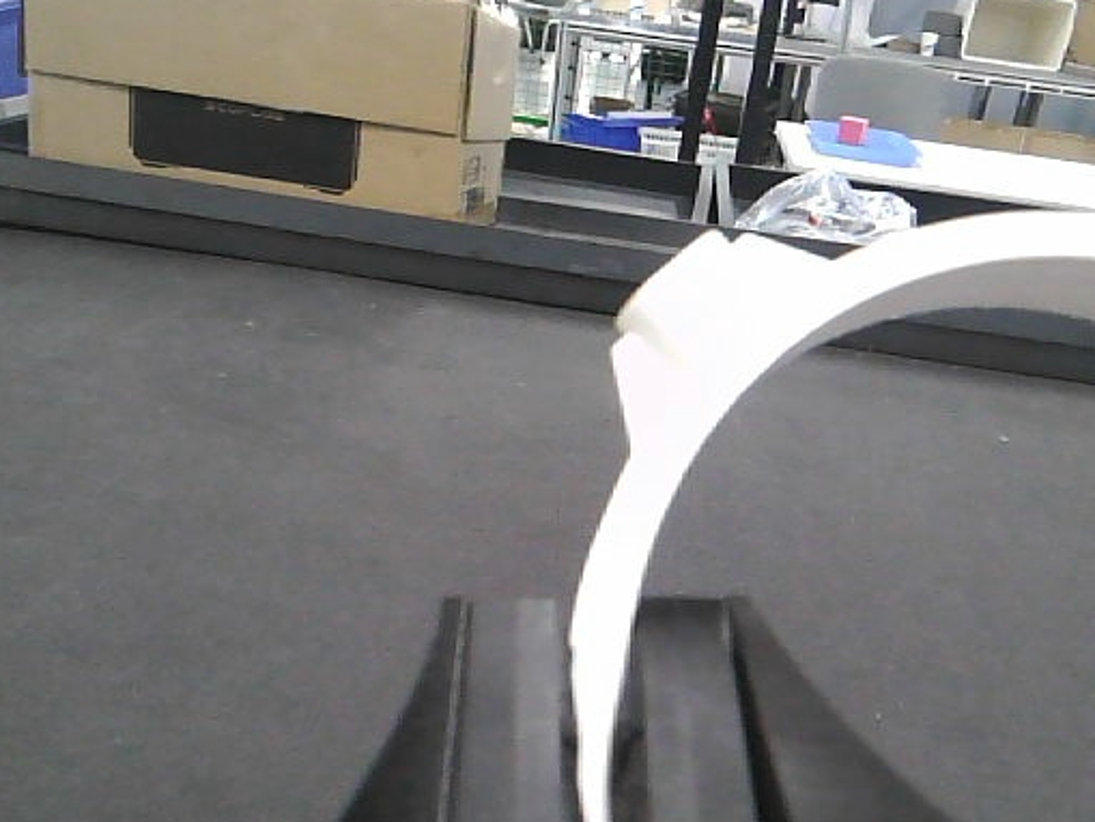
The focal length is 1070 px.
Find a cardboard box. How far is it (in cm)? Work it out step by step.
Position in the image: (368, 97)
Endpoints: (25, 38), (511, 106)
Apparent size = √((511 - 25)² + (106 - 38)²) = 491 px
True size ≈ 49.5 cm
Distance = focal length × true size / apparent size = 1070 × 49.5 / 491 = 107.9 cm
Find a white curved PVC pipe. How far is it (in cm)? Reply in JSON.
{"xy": [741, 304], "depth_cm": 13.3}
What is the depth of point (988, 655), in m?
0.647
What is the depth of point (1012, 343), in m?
1.076
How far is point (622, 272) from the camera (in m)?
1.094
